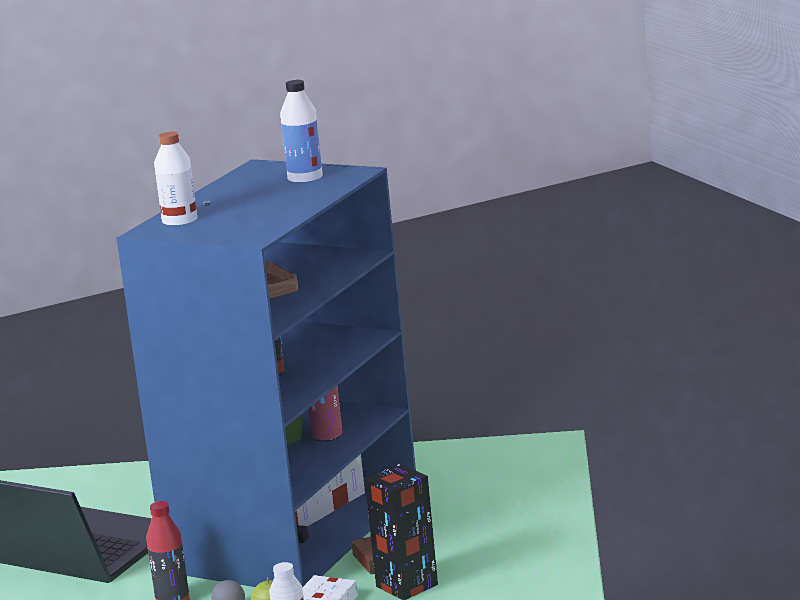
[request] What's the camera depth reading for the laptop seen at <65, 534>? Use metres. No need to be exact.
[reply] 3.5
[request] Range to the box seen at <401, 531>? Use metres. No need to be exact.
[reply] 3.4
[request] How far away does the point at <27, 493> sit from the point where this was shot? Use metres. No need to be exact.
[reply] 3.5
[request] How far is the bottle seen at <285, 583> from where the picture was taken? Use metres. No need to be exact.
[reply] 3.3
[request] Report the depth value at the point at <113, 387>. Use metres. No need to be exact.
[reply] 6.4
